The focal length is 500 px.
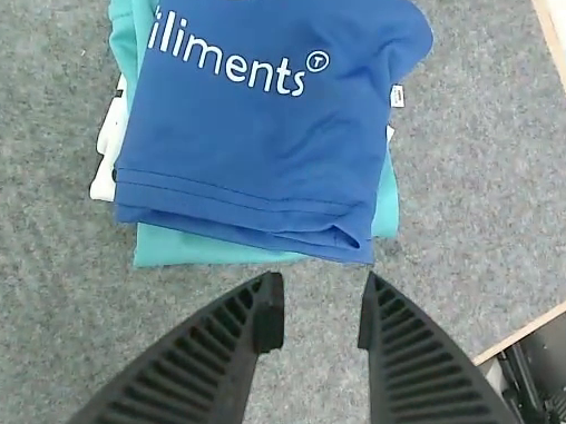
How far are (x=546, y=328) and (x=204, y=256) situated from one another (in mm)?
916

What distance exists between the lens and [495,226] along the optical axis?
374mm

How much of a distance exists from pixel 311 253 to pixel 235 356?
157mm

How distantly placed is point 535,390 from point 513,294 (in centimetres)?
76.4

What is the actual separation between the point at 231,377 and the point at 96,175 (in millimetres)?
226

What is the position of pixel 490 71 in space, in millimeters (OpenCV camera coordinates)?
(160, -108, 377)

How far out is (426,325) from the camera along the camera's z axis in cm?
10.7

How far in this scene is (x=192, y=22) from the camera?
246 mm

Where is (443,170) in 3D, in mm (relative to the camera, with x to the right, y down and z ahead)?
(119, -30, 363)

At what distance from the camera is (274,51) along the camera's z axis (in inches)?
10.39

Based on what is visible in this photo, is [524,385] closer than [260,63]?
No

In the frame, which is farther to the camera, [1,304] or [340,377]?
[340,377]

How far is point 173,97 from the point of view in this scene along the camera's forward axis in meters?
0.243

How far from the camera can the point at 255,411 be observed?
12.45 inches

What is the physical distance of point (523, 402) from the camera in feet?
3.292

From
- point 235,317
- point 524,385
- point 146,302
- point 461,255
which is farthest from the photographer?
point 524,385

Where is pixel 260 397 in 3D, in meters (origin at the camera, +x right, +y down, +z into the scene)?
(-0.014, 0.116, 0.318)

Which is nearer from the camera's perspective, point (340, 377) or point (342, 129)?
point (342, 129)

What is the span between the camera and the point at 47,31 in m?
0.290

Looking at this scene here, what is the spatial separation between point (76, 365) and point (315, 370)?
14.3 centimetres

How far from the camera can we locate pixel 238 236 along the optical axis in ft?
0.859

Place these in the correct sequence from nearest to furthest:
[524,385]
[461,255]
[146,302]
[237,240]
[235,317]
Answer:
1. [235,317]
2. [237,240]
3. [146,302]
4. [461,255]
5. [524,385]

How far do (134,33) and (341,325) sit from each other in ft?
0.710
